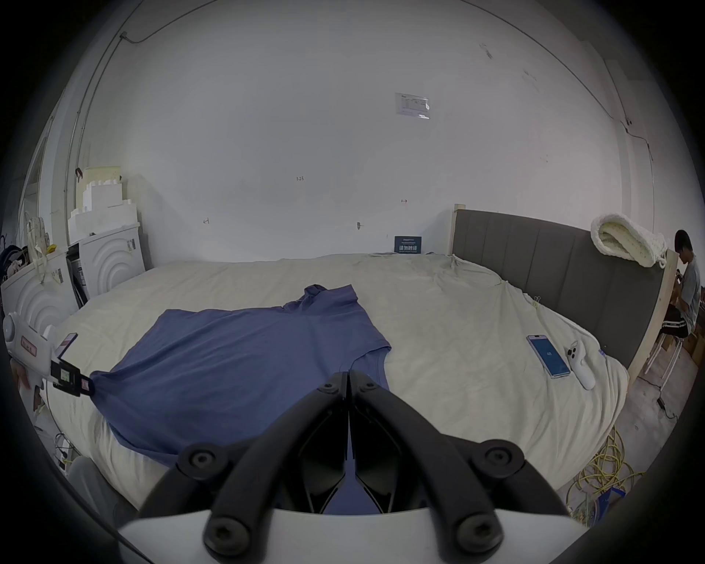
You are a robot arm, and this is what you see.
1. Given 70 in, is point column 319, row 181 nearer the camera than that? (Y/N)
Y
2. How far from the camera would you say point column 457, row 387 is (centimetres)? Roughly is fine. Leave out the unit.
32
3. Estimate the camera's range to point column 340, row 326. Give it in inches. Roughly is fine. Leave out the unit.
20
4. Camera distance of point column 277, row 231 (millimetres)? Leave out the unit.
1169
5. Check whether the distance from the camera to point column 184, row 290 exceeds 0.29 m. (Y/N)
Y
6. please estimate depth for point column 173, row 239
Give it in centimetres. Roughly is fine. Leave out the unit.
111
